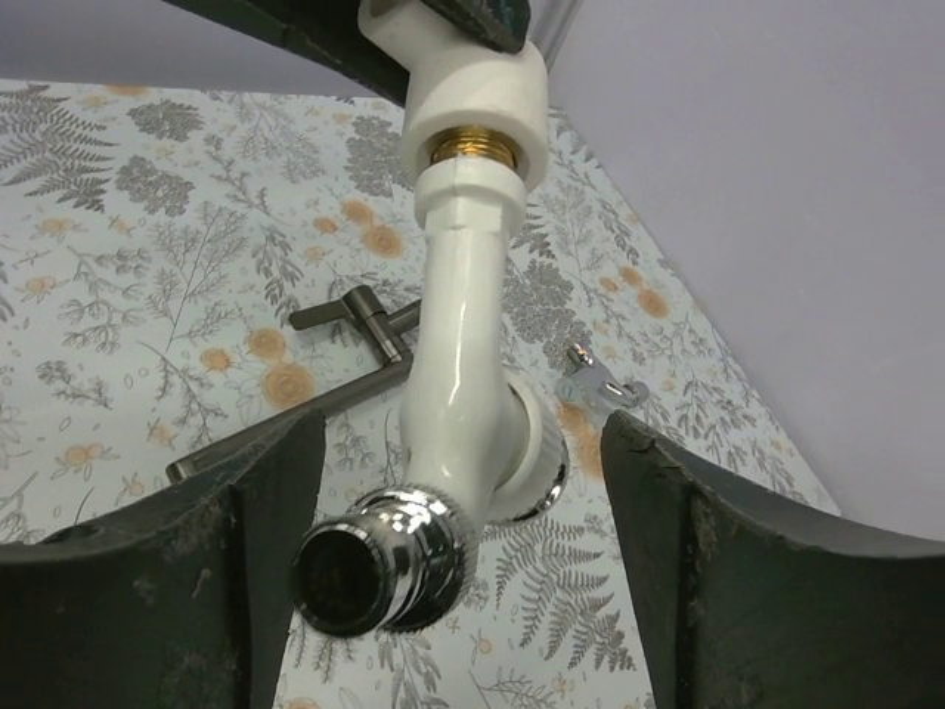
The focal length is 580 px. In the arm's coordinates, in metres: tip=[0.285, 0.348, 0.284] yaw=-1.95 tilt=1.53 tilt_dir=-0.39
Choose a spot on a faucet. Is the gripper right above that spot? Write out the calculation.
Faucet: pixel (389, 564)
Spot straight below the gripper: (461, 424)
Error right in the image ≈ -0.027 m
Error up in the image ≈ -0.052 m
Image right, in the arm's axes = (cos(yaw), sin(yaw)) = (cos(-1.95), sin(-1.95)) = (-0.370, -0.929)
Image up, in the arm's axes = (-sin(yaw), cos(yaw)) = (0.929, -0.370)
Move = error right × image right + error up × image up = -0.027 × (-0.370, -0.929) + (-0.052) × (0.929, -0.370) = (-0.038, 0.044) m
New position = tip + move = (0.285, 0.348) + (-0.038, 0.044) = (0.247, 0.392) m
Length of the move = √((-0.038)² + 0.044²) = 0.058 m
Lined up (within 0.02 m)? 0.058 ≥ 0.02, so no
